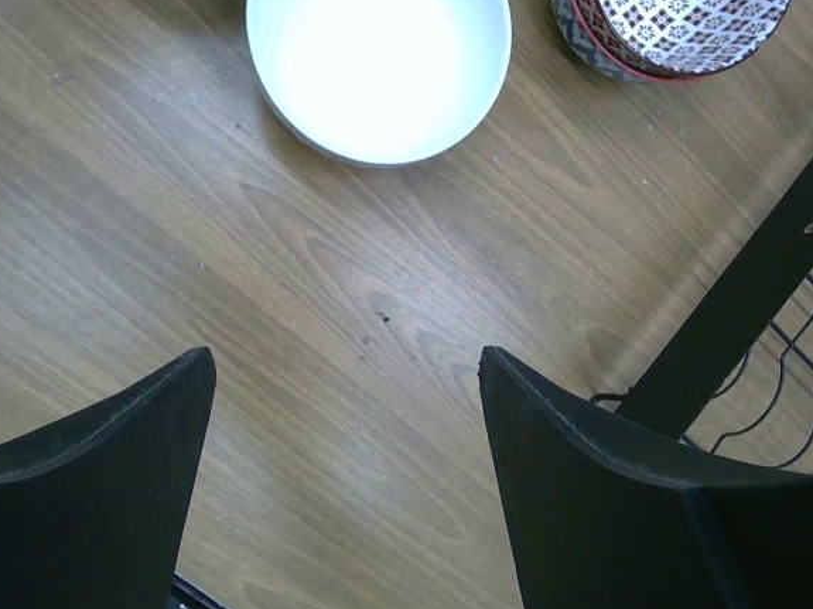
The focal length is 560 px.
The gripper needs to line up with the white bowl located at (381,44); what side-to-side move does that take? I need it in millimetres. Right: 14 millimetres
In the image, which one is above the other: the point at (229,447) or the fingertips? The fingertips
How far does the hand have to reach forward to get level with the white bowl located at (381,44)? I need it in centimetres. 17.4 centimetres
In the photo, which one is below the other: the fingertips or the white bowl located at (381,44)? The fingertips
